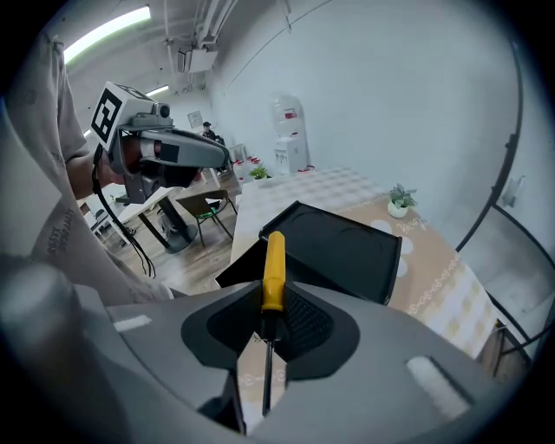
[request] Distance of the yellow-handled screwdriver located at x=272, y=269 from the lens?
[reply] about 114 mm
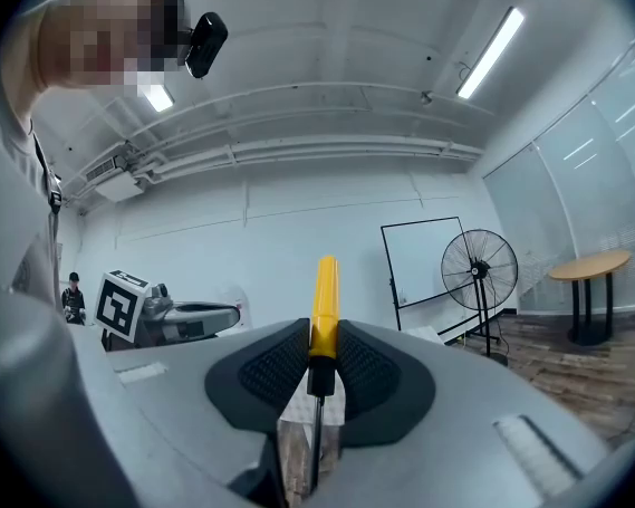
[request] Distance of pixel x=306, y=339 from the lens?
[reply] about 107 mm
